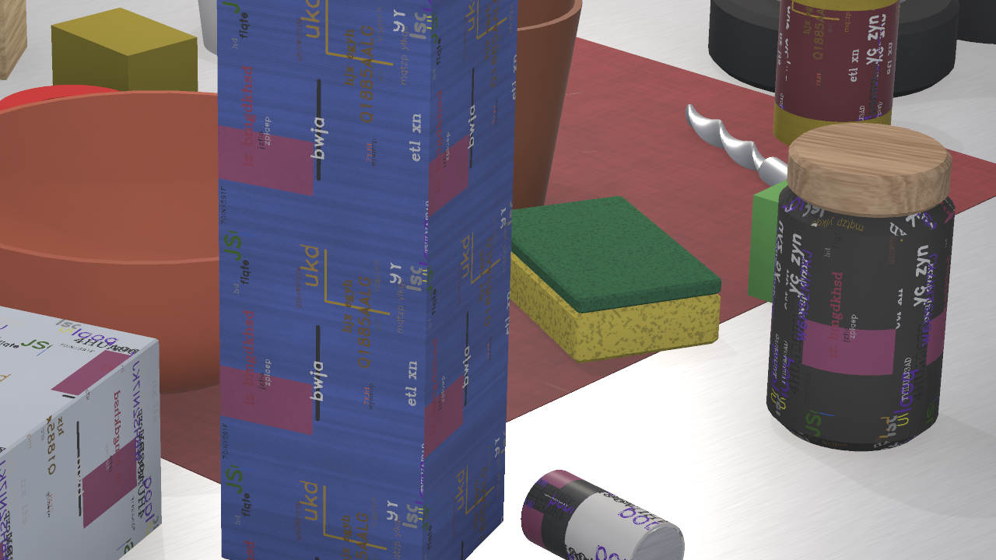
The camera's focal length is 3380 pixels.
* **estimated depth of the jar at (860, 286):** 1151 mm.
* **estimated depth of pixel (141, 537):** 1104 mm.
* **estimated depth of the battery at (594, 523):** 1078 mm.
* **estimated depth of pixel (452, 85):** 1017 mm.
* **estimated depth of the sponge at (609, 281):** 1248 mm.
